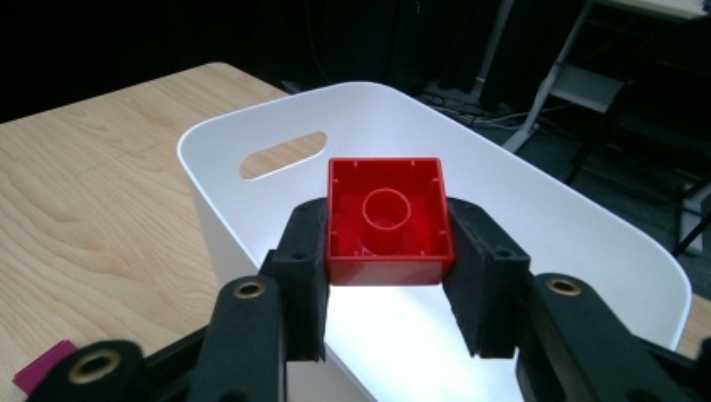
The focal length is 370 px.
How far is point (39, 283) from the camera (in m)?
0.295
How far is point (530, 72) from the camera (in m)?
1.828
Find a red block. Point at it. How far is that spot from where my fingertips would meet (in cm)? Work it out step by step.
Where the fingertips would meet: at (383, 228), depth ≈ 11.2 cm
Red block: at (388, 238), depth ≈ 9.2 cm
Ahead = object depth - fingertip depth = 9.2 - 11.2 = -2.0 cm
Right of the fingertips ≈ 0.0 cm
Down from the fingertips ≈ 0.1 cm
Straight-line distance = sqrt(ahead^2 + right^2 + down^2) = sqrt((-2.0)^2 + 0.0^2 + 0.1^2) = 2.0 cm
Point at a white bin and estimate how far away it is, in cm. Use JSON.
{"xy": [393, 339], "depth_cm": 29.1}
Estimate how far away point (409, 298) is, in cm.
32.0
